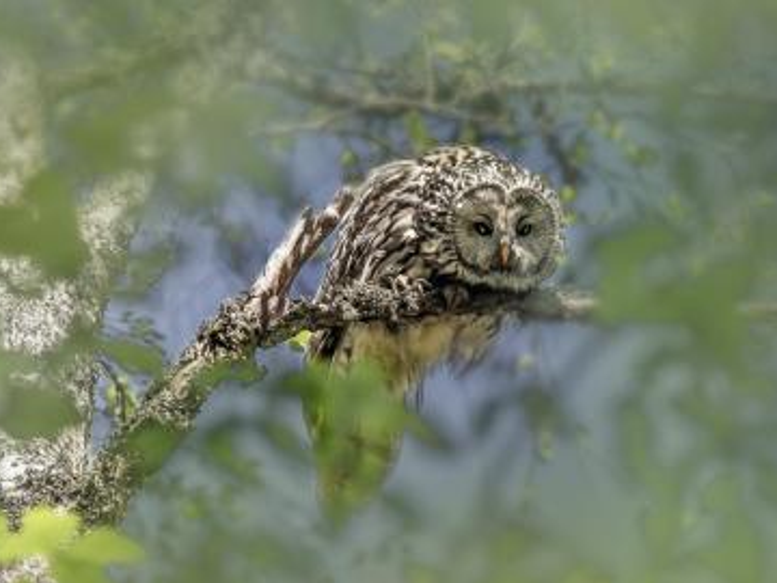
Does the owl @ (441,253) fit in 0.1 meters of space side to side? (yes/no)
no
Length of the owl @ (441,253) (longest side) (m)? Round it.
I'd say 0.5 meters.
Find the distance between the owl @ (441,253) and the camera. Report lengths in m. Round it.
2.5 meters.
